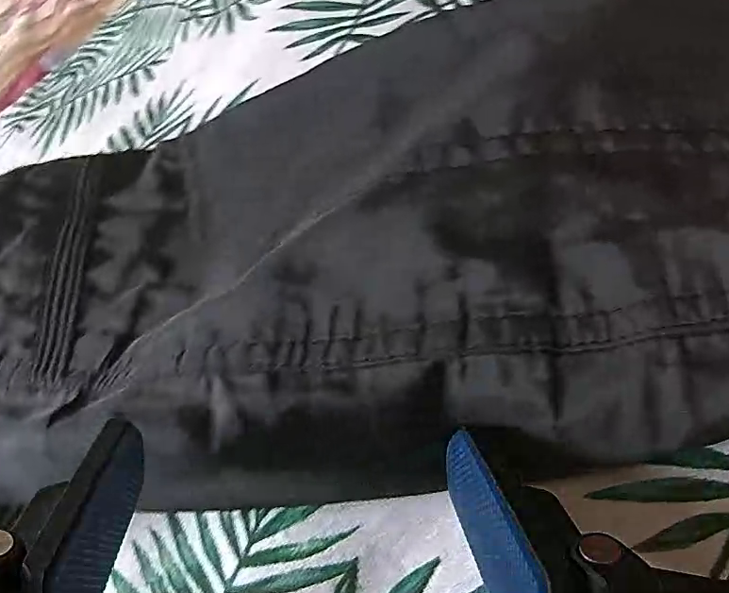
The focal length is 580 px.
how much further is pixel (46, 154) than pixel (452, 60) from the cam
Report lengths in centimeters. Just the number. 15.3
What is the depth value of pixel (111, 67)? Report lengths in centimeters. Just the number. 34.0
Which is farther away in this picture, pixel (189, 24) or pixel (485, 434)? pixel (189, 24)
